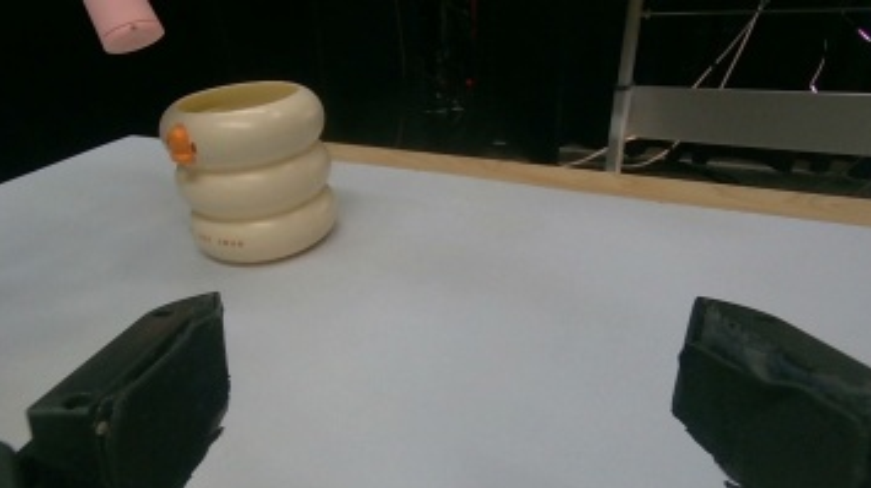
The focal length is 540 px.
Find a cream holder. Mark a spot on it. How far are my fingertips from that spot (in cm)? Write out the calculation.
Where the fingertips would meet: pixel (438, 324), depth ≈ 11.2 cm
Cream holder: pixel (239, 131), depth ≈ 30.2 cm
Ahead = object depth - fingertip depth = 30.2 - 11.2 = 19.0 cm
Right of the fingertips ≈ -9.8 cm
Down from the fingertips ≈ -9.9 cm
Distance = √(ahead² + right² + down²) = √(19.0² + (-9.8)² + (-9.9)²) = 23.6 cm
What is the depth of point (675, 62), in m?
1.573
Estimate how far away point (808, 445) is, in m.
0.066
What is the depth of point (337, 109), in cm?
155.0
